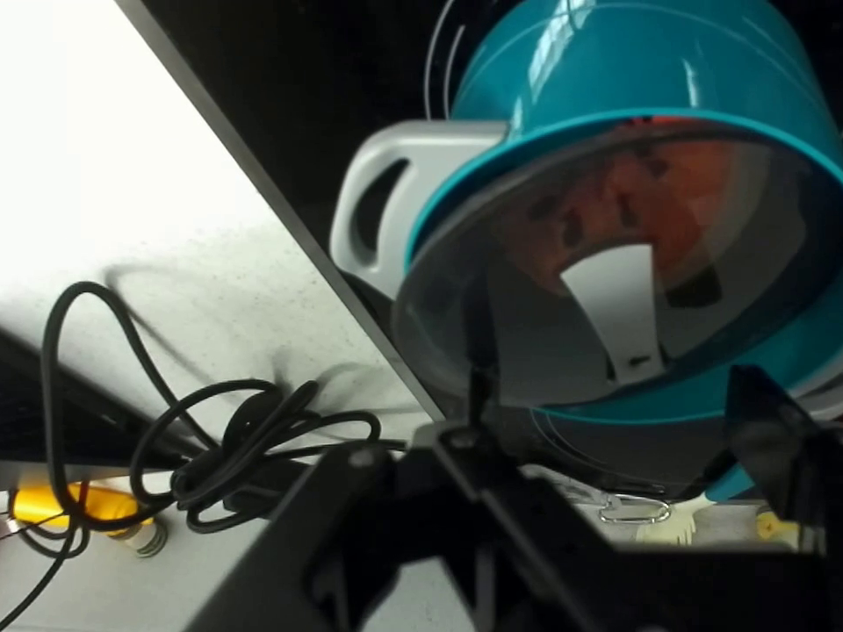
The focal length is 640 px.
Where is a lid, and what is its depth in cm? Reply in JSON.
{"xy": [630, 260], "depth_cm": 14.0}
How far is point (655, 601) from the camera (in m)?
0.075
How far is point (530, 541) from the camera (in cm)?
8.8
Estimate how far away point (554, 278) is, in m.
0.147
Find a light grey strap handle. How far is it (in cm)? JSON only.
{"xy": [435, 146], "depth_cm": 12.6}
